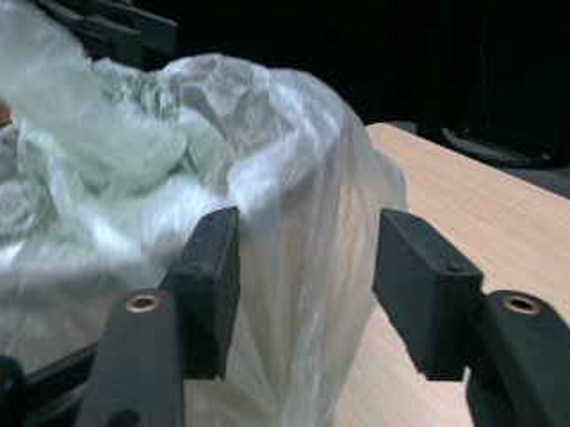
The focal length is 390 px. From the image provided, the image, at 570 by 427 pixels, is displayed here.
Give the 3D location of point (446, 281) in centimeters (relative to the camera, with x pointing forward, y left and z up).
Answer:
(7.1, -2.9, -1.3)

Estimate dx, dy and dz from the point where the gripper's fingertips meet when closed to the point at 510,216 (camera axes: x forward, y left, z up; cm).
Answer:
(38.4, -28.0, 0.3)

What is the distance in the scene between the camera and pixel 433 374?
77 mm

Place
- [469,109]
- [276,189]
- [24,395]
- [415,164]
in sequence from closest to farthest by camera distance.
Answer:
[24,395] → [276,189] → [415,164] → [469,109]

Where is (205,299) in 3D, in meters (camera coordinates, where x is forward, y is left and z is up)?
(0.071, 0.015, -0.016)

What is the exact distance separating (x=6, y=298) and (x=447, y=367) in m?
0.109

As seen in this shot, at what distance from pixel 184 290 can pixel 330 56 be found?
5.063 ft

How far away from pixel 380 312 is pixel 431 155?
34.9 cm

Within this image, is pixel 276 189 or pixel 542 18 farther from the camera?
pixel 542 18

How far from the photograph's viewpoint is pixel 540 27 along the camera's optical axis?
1.358 m

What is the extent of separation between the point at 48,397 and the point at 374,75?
173.6 cm

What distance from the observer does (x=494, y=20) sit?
141.5 centimetres

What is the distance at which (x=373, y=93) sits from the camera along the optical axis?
167.6 cm

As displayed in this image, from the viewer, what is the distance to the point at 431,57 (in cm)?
154.9

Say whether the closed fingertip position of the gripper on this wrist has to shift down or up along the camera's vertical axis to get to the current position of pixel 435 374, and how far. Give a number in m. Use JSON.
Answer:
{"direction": "down", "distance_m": 0.025}

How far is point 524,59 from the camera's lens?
1.436m

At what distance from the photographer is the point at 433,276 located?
0.239 feet

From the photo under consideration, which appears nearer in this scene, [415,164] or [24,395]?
[24,395]

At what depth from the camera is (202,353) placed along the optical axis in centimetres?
7.4

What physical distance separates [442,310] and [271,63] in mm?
1405

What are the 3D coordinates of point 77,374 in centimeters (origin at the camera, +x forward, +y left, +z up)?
(6.4, 3.5, -2.7)

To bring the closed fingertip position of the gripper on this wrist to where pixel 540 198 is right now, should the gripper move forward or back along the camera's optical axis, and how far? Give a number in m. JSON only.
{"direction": "forward", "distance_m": 0.405}

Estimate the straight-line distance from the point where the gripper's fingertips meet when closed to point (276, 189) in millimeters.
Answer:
23

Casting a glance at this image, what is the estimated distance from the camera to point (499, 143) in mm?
1668

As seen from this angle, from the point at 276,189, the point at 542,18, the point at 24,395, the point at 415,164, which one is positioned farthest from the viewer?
the point at 542,18
